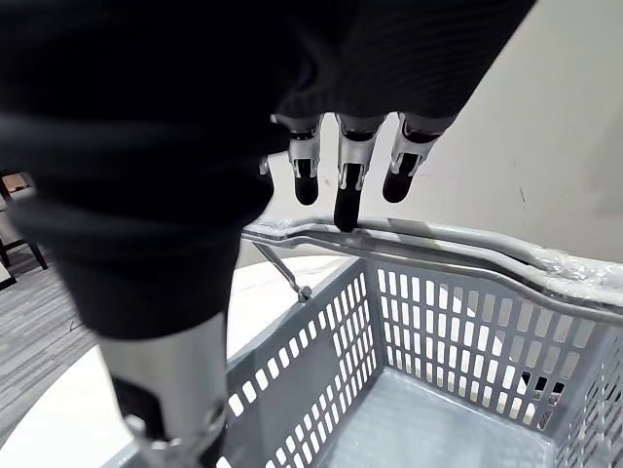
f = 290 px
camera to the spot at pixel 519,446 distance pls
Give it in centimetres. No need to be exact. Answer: Looks like 30 centimeters.
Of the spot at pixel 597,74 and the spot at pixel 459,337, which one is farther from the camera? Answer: I'd go with the spot at pixel 597,74.
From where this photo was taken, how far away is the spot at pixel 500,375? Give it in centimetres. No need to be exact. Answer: Roughly 29 centimeters.
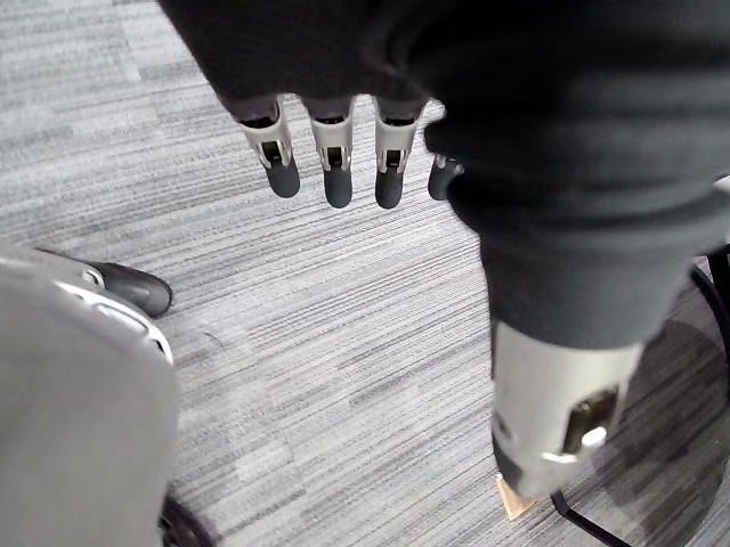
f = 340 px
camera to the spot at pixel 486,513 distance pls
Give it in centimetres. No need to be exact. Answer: Looks like 72 centimeters.
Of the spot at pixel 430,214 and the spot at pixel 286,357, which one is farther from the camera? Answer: I'd go with the spot at pixel 430,214.
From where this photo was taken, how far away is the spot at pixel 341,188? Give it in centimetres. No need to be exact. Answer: Roughly 19 centimeters.
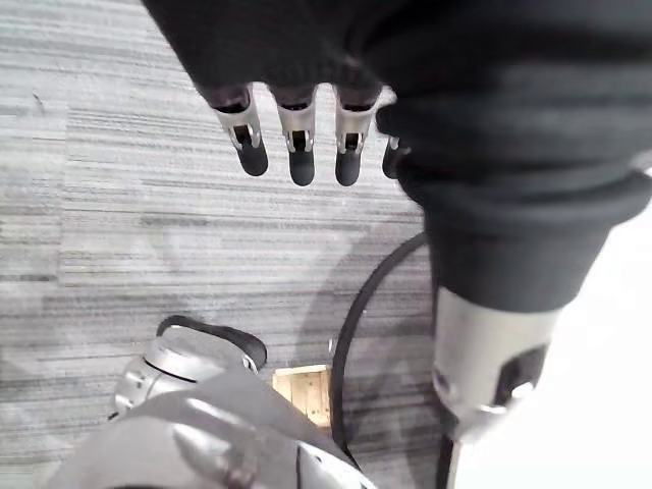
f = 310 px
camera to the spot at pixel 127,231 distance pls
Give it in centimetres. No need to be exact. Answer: Looks like 56 centimeters.
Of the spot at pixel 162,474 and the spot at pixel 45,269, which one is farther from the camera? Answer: I'd go with the spot at pixel 45,269.
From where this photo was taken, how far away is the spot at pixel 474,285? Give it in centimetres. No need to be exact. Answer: Roughly 7 centimeters.
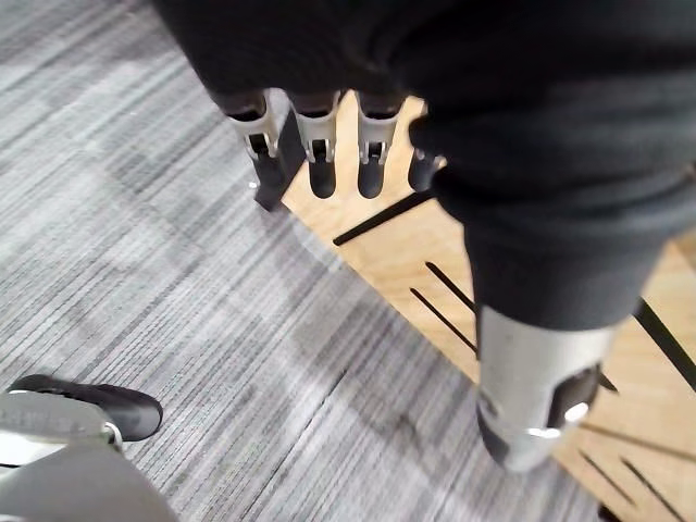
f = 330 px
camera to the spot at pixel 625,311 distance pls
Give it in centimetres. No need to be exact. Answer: Looks like 7 centimeters.
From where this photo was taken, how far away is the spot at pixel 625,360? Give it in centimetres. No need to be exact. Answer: Roughly 32 centimeters.
